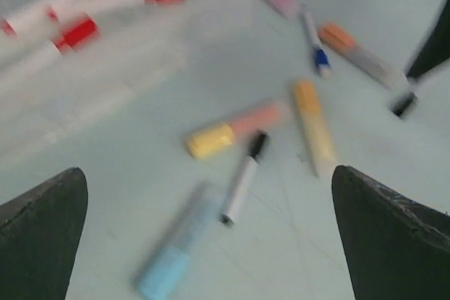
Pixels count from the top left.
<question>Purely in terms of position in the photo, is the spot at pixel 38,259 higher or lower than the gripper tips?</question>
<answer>Lower.</answer>
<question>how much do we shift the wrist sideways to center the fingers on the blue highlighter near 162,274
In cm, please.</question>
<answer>Left: 3.7 centimetres.</answer>
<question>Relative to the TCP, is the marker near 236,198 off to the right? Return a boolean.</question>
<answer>True</answer>
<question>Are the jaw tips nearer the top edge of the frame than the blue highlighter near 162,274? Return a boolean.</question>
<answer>True.</answer>
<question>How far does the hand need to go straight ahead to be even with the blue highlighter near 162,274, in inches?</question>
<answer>1.9 inches.</answer>
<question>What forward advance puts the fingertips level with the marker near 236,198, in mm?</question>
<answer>124 millimetres.</answer>
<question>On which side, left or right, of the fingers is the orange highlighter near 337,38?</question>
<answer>Right.</answer>
